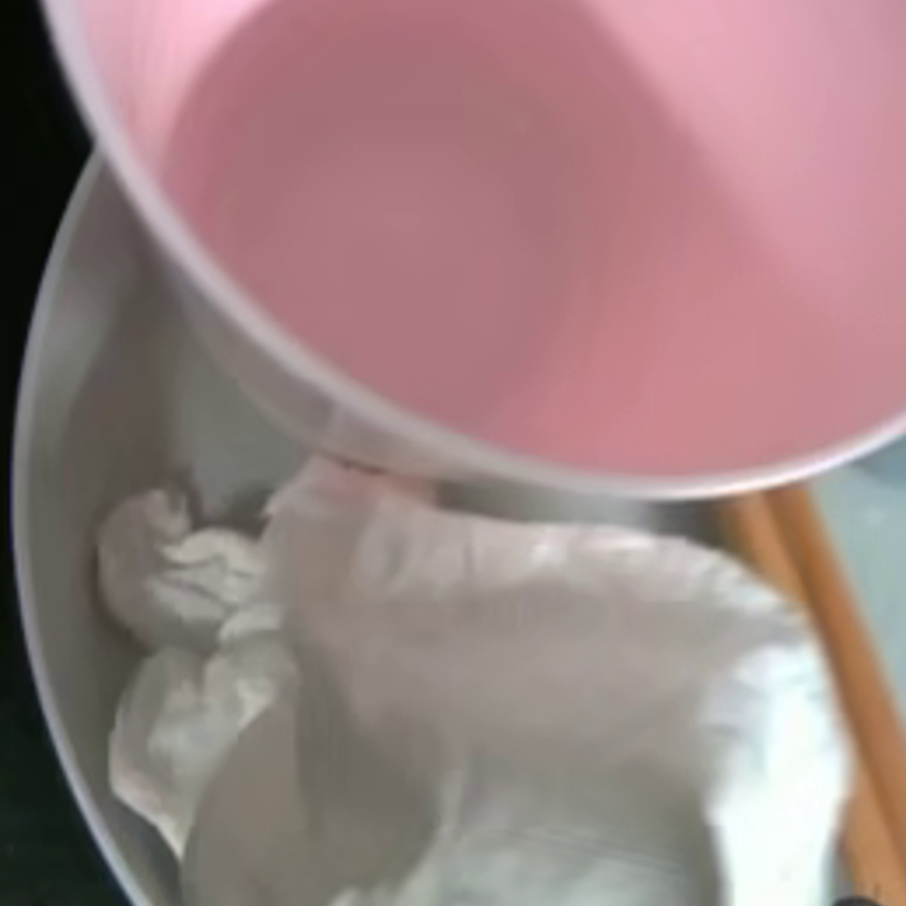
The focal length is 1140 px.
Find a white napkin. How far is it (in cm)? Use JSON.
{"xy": [480, 757], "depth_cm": 11.1}
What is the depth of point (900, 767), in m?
0.162
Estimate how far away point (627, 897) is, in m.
0.110
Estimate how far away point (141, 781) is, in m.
0.133
